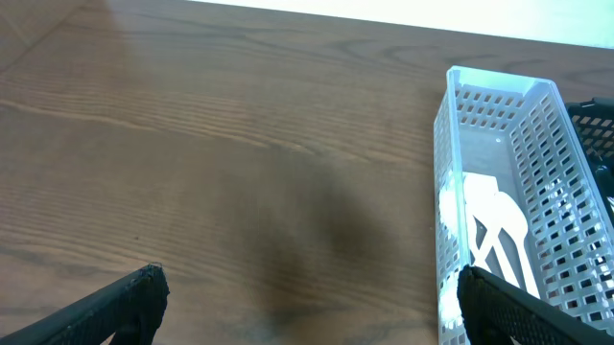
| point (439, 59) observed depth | 21.3 inches |
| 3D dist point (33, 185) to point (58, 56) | 10.4 inches |
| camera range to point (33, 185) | 14.6 inches |
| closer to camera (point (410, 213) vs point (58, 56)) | Point (410, 213) |
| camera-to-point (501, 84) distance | 15.1 inches |
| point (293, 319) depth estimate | 11.9 inches |
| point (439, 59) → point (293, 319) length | 19.0 inches |
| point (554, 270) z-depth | 12.4 inches |
